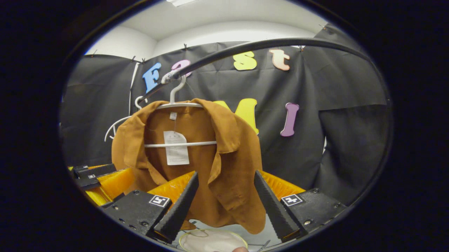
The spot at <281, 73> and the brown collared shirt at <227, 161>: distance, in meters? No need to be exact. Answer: 0.90 meters
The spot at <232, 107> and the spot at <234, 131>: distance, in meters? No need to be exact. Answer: 0.57 meters
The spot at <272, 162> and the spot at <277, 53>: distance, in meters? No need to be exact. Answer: 1.10 meters
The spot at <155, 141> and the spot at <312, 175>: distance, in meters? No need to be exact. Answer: 1.17 meters
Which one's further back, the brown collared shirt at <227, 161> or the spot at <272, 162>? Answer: The spot at <272, 162> is further away.
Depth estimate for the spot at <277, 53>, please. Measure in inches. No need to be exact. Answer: The camera is 29 inches from the spot at <277, 53>.
